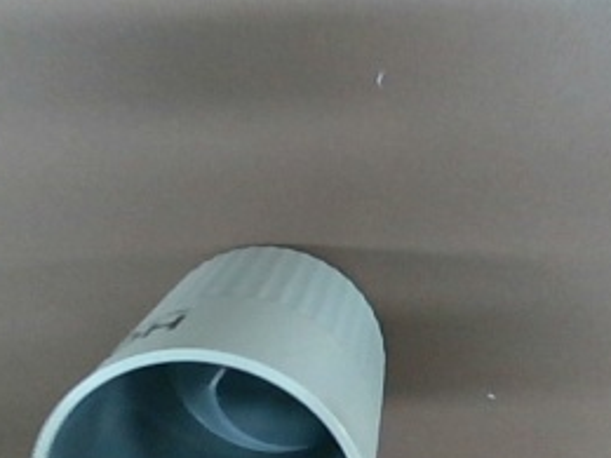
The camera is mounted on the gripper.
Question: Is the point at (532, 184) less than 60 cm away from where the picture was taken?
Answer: Yep

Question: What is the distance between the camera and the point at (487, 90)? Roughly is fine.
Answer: About 27 cm.

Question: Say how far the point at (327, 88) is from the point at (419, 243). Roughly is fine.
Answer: They're about 6 cm apart.

